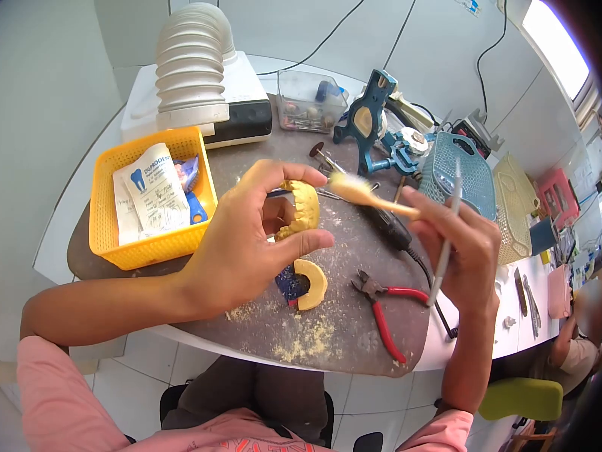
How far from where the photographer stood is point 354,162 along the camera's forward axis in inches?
13.29

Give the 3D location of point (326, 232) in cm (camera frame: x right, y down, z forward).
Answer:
(2.0, 0.5, 18.0)

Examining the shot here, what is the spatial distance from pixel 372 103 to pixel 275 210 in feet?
0.567

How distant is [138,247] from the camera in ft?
0.543

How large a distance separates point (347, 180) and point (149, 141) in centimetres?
21.8

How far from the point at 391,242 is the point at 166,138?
30.0 cm

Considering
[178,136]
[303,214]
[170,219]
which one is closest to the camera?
[303,214]

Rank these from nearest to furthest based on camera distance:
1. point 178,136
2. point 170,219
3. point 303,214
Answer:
point 303,214 < point 170,219 < point 178,136

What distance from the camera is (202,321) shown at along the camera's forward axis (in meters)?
0.200

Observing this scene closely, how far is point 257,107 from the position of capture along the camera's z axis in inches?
9.99

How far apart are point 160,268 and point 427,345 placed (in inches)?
13.31

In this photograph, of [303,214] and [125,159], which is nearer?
[303,214]

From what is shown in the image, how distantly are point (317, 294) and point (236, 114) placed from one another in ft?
0.728

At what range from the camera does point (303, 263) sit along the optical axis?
0.237 m

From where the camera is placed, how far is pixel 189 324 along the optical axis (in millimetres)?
196

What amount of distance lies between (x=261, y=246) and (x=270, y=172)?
5.5 cm

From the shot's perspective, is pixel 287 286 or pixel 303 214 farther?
pixel 287 286

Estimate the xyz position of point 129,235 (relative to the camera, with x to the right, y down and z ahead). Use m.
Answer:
(-0.188, 0.009, 0.205)

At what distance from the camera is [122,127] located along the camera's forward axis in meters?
0.200

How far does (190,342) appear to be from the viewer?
187 mm

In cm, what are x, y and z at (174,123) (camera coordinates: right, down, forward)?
(-9.1, -7.7, 14.1)

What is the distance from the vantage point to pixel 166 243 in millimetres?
177
